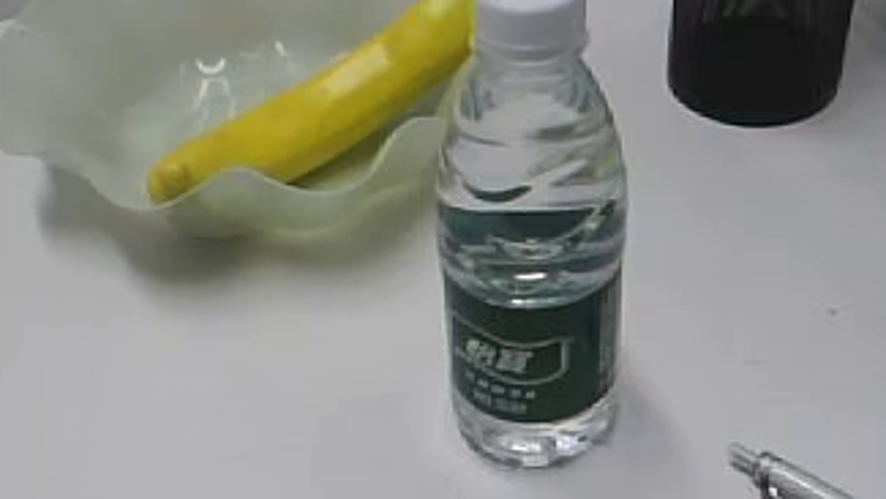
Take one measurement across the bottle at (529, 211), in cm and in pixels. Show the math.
Actual size: about 5.5 cm
Endpoints: (437, 211), (625, 211)
Apparent size = 625 - 437 = 188 px
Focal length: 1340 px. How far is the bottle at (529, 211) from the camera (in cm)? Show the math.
Depth = focal length * actual size / apparent size = 1340 * 5.5 / 188 = 39.2 cm
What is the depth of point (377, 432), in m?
0.471
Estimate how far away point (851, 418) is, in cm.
46.7
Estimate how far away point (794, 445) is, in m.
0.460
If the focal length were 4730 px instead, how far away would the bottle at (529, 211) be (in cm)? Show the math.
Depth = focal length * actual size / apparent size = 4730 * 5.5 / 188 = 138.4 cm
